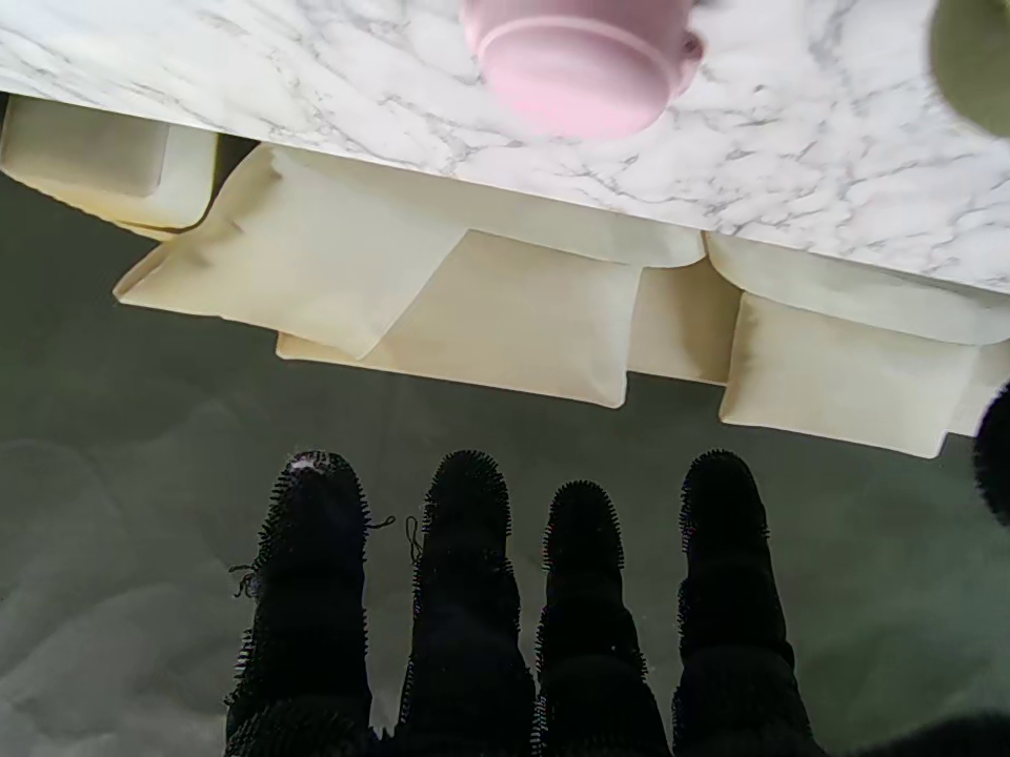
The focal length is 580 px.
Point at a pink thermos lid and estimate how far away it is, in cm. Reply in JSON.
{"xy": [586, 61], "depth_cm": 16.0}
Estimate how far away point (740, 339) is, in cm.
64.5
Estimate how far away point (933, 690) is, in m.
0.751
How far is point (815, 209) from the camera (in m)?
0.382
